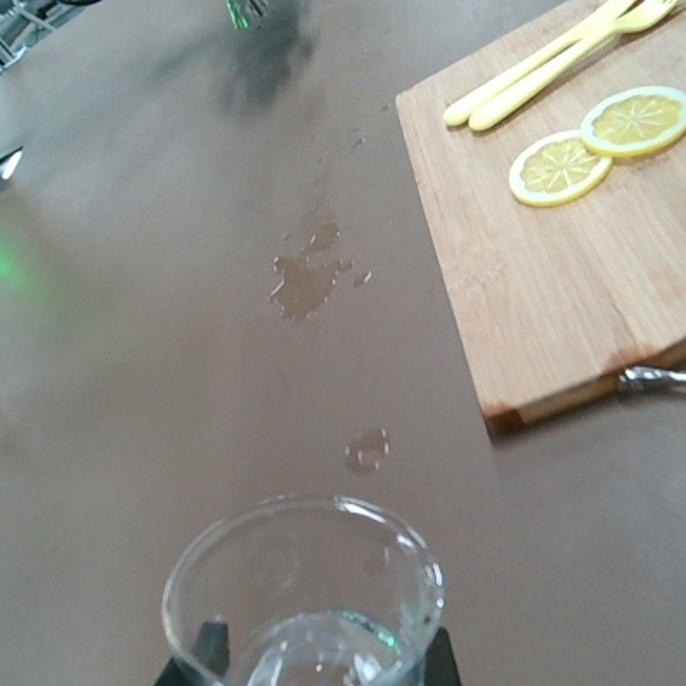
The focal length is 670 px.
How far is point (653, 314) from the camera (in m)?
0.29
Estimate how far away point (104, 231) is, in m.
0.68
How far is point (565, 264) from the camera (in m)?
0.33
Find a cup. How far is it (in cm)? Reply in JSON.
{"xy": [321, 588], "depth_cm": 17.7}
